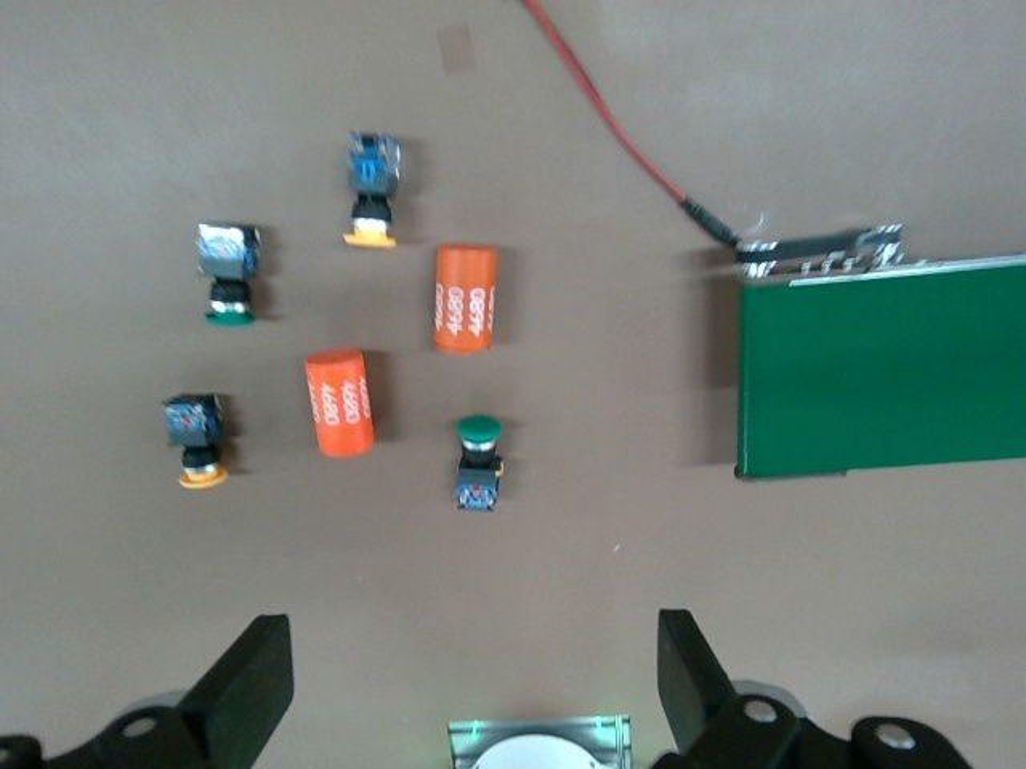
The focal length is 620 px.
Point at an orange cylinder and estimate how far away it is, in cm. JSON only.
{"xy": [337, 372], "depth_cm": 49.0}
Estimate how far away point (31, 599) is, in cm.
62.9
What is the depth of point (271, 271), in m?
0.507
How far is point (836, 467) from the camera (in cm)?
46.6
